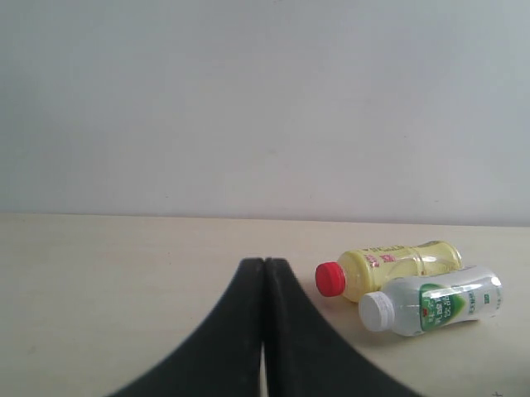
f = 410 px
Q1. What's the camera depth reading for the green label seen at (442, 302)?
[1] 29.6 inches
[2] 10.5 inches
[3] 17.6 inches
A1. [3] 17.6 inches

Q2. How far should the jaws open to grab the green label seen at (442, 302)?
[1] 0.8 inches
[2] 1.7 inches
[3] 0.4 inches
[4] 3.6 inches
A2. [2] 1.7 inches

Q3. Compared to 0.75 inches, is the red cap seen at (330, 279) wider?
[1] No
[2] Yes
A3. [2] Yes

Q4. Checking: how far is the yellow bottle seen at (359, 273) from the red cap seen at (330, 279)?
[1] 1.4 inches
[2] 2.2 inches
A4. [1] 1.4 inches

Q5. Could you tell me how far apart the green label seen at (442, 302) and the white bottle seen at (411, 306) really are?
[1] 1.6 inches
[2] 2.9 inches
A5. [1] 1.6 inches

